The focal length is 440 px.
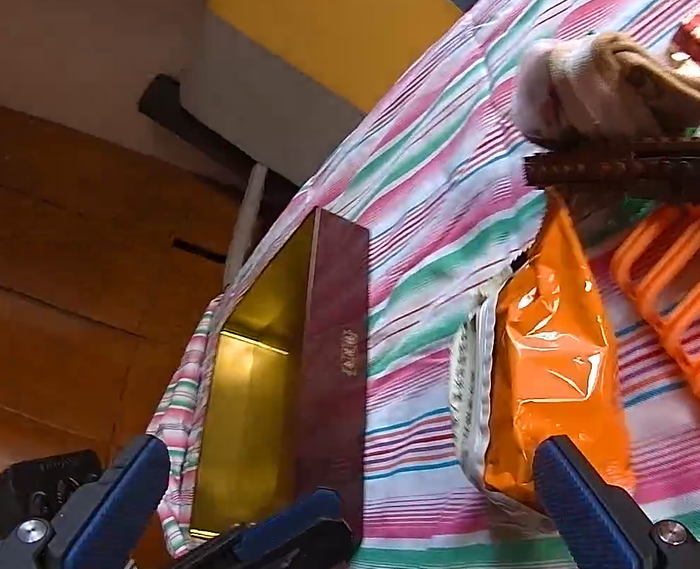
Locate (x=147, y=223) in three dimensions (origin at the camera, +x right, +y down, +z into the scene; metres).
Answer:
(-0.783, -0.243, 1.563)

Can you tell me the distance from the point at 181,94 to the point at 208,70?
0.168 m

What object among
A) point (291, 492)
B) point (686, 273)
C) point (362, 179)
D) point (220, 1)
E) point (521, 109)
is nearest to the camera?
point (686, 273)

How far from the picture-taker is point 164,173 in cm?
169.6

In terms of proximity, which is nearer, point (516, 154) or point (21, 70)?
point (516, 154)

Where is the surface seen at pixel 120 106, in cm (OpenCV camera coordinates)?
(-89.9, -71.4, 145.5)

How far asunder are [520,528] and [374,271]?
245mm

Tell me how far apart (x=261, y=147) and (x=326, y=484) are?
3.891 feet

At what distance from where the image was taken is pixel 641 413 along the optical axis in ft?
0.438

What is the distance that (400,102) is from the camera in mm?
435

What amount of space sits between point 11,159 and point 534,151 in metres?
1.882

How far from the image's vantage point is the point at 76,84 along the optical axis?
4.363 feet

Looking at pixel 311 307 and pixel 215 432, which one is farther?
pixel 215 432

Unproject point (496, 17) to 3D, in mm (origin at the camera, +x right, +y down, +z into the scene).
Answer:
(130, -241, 324)

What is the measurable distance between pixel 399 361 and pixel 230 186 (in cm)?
171.9

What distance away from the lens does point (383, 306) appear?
0.334 metres

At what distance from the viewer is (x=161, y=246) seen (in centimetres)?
155.6

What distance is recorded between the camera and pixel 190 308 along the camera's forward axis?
5.002 feet

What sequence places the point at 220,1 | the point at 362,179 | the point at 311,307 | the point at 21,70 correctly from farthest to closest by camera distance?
the point at 21,70 > the point at 220,1 > the point at 362,179 > the point at 311,307

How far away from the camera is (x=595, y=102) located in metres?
0.140

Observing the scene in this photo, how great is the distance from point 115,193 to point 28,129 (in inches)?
21.68

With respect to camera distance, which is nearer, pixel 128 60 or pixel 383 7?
pixel 383 7

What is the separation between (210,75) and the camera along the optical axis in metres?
1.106
